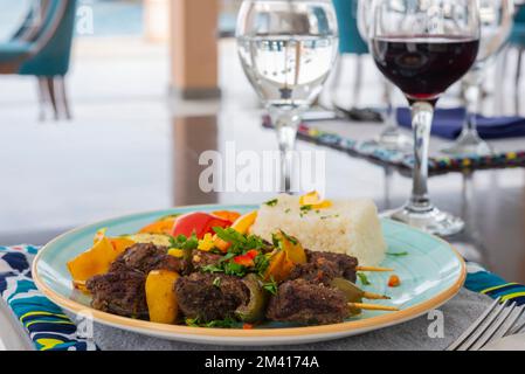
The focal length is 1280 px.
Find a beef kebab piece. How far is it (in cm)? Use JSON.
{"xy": [318, 303], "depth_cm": 70.7}
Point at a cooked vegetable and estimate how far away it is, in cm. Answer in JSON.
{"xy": [198, 224], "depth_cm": 92.0}
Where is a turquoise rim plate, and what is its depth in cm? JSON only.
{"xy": [412, 296], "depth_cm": 78.7}
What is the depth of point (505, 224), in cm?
106.3
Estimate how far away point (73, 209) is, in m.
1.160
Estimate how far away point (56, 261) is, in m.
0.826
